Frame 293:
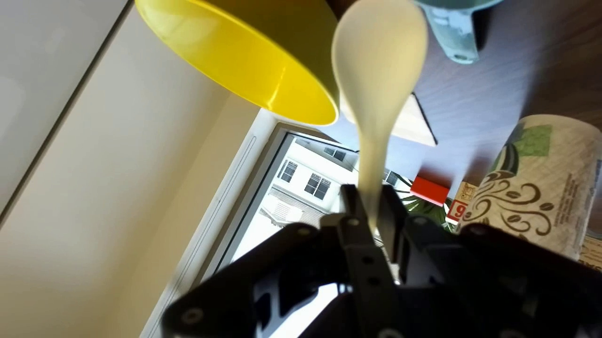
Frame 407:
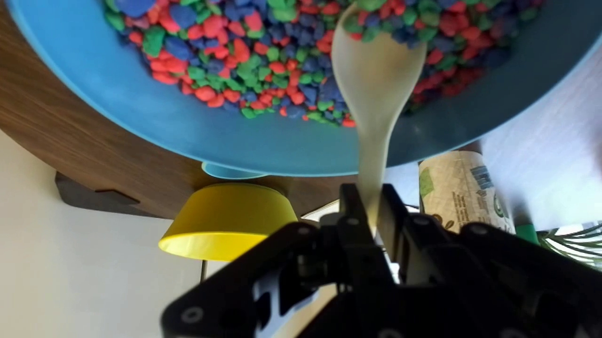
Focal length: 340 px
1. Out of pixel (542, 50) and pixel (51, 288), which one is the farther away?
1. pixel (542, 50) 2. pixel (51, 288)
2
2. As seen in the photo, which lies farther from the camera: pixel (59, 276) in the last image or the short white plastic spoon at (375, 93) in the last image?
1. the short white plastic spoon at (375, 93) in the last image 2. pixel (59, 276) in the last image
2
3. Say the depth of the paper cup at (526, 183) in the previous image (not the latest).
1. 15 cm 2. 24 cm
2
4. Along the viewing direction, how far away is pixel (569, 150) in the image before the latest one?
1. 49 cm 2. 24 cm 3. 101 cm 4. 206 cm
2
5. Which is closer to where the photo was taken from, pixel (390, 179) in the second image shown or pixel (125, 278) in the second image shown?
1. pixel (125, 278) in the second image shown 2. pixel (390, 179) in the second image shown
2
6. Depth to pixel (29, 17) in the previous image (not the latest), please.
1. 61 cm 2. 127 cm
2
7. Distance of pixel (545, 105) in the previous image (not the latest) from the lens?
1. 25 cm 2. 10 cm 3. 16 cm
1
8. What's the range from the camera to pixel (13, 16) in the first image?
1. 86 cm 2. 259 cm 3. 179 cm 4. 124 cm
4
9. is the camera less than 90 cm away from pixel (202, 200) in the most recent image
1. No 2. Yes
2
